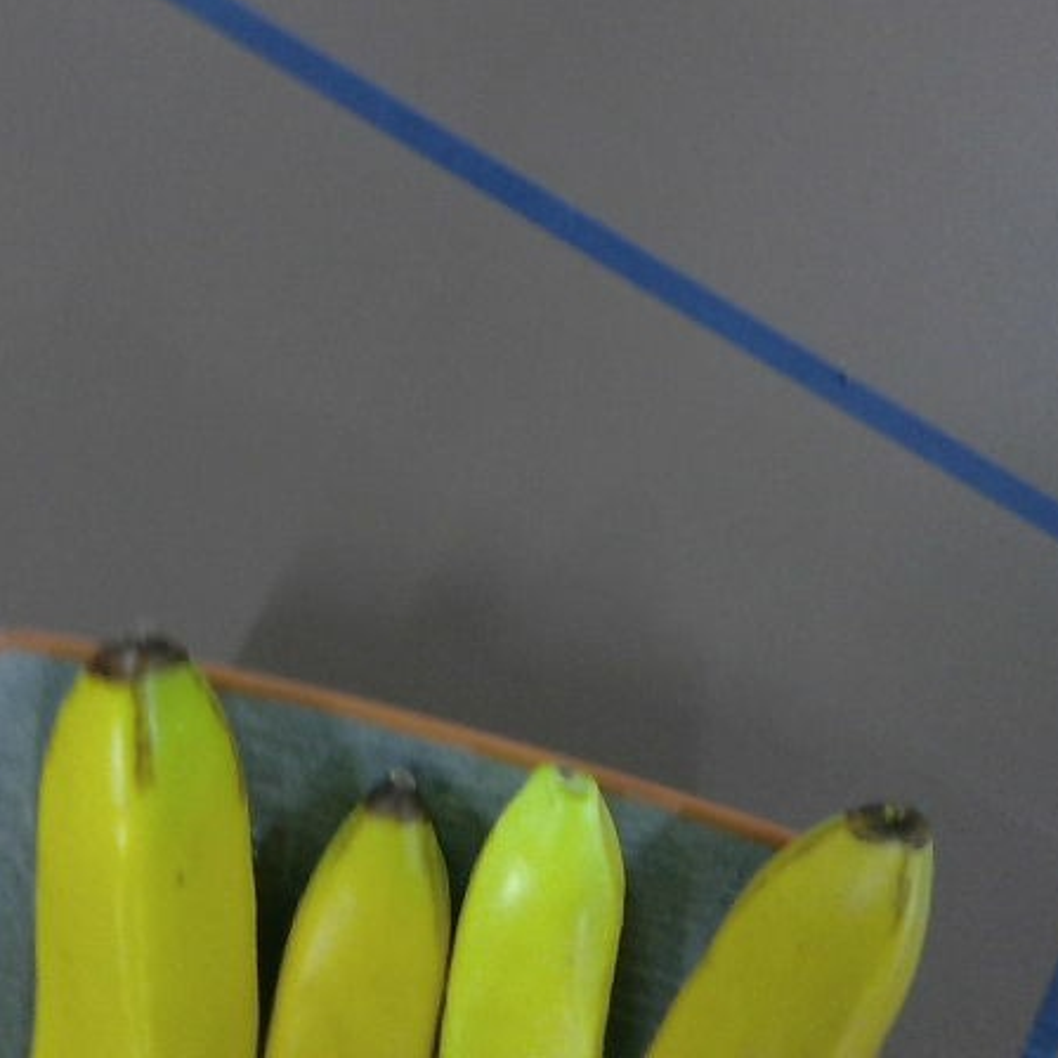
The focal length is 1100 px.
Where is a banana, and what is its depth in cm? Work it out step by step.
Location: (145, 832)
Edges: (38, 846), (251, 846)
Apparent span = 251 - 38 = 213 px
Actual span ≈ 3.7 cm
Distance from the camera = focal length * actual span / apparent span = 1100 * 3.7 / 213 = 19.1 cm
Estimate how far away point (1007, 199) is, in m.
0.33
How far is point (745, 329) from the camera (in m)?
0.31
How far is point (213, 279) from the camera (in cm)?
28.7
